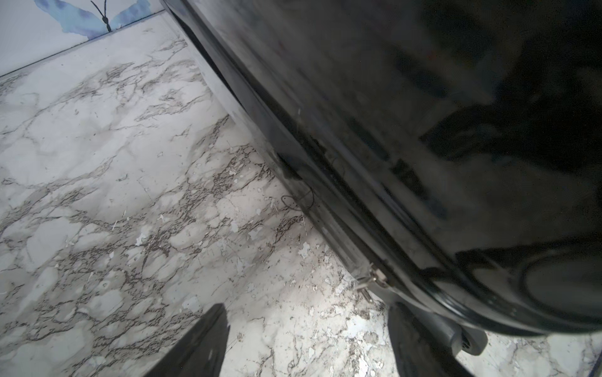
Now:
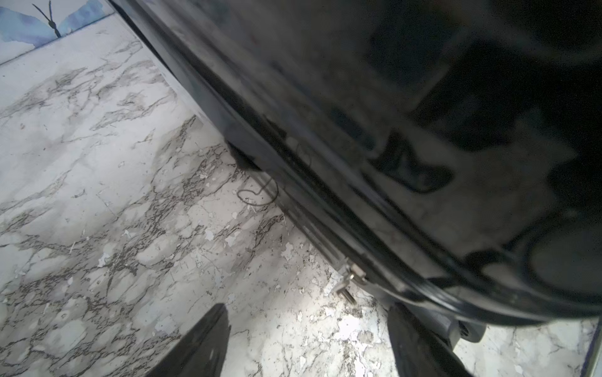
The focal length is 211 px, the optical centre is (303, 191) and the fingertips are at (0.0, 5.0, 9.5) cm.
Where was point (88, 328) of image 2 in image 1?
[125, 298]
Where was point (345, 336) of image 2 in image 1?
[351, 335]
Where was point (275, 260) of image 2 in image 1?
[293, 257]
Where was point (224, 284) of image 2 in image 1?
[245, 273]
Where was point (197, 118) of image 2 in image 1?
[229, 118]
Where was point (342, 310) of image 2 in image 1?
[351, 310]
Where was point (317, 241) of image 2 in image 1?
[335, 244]
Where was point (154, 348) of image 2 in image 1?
[180, 323]
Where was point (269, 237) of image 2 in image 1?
[288, 235]
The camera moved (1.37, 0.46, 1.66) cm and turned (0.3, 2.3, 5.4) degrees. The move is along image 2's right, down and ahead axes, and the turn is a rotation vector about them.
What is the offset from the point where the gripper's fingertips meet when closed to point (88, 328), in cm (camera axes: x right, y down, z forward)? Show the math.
In image 1: (125, 298)
Lens distortion: small
With the camera's turn undone = (125, 298) rotated by (-0.3, -2.3, -5.4) degrees = (121, 320)
Shift in x = 121 - 88 = 33 px
Pixels from centre = 121 - 303 = -182 px
Depth = (focal length * move right - pixels from centre * move ahead) / shift = (211 * 1.37 - (-182) * 1.66) / 33 = (289.07 - (-302.12)) / 33 = 591.19 / 33 = 17.9 cm
Right of the camera: about -18.4 cm
Down from the camera: about 10.9 cm
Offset = (right, down, depth) - fingertips = (-18.4, 10.9, 17.9) - (0.0, 5.0, 9.5) = (-18.4, 5.9, 8.4) cm
Between the fingers? no
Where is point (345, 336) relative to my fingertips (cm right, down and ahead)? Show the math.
In image 1: (351, 335)
Lens distortion: small, but non-square pixels can throw off triangulation
Estimated depth: about 19.3 cm
Right of the camera: about 3.8 cm
Down from the camera: about 12.4 cm
Offset = (right, down, depth) - fingertips = (3.8, 12.4, 19.3) - (0.0, 5.0, 9.5) = (3.8, 7.4, 9.8) cm
Between the fingers? no
